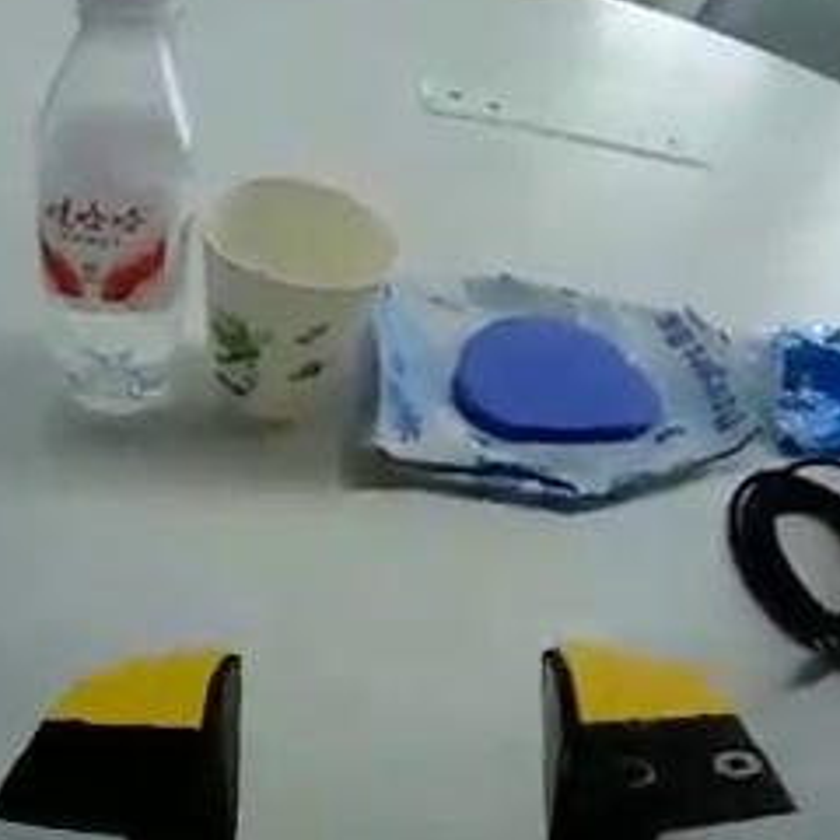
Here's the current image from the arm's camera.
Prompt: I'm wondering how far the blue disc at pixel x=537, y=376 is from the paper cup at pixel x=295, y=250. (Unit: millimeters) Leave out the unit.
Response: 134

